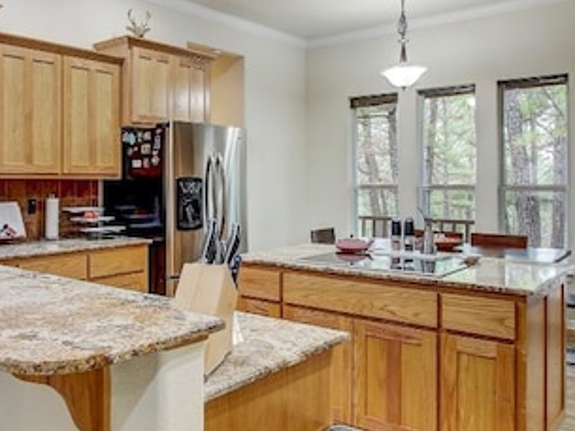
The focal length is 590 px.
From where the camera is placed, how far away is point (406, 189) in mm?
6261

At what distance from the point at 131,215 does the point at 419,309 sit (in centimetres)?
232

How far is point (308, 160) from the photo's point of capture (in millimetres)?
6904

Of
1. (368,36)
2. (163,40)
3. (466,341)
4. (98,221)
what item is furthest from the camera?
(368,36)

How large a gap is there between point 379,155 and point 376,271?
3753 mm

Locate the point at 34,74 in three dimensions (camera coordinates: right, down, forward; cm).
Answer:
(-162, -91, 355)

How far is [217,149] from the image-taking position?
4610 mm

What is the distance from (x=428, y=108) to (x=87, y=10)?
3551 mm

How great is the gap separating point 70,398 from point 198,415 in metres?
0.24

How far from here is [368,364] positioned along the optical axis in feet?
9.78

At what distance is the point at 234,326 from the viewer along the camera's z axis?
1.52 m

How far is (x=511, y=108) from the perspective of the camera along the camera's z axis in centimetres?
588

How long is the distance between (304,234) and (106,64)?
347 centimetres

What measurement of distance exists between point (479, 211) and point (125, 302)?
5.12 metres

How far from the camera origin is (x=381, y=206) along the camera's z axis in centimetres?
655

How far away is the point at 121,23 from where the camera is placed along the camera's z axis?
4.55 m

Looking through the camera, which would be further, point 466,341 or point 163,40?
point 163,40

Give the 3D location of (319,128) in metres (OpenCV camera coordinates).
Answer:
(0.33, -0.98, 6.78)

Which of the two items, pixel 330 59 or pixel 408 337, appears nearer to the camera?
pixel 408 337

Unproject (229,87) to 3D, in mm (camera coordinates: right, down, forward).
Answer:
(-602, -1300, 5919)

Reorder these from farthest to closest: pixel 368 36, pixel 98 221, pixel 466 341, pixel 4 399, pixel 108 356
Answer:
pixel 368 36
pixel 98 221
pixel 466 341
pixel 4 399
pixel 108 356

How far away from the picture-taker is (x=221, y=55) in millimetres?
5761

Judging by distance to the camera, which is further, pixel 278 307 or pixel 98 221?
pixel 98 221
